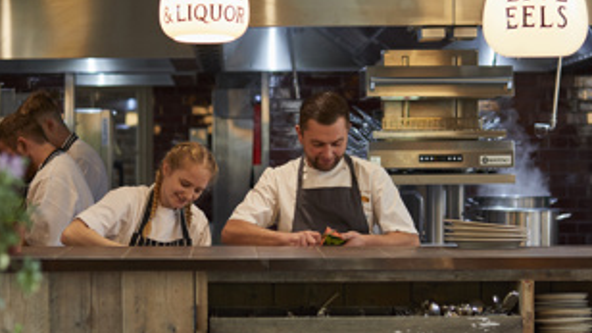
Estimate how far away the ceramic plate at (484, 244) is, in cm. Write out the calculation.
Edges: (455, 244), (523, 245)
True span ~ 25.3 cm
Apparent span = sqrt((523 - 455)**2 + (245 - 244)**2) = 68 px
Focal length ~ 1090 px
Distance from the camera = focal length * true span / apparent span = 1090 * 25.3 / 68 = 405.5 cm
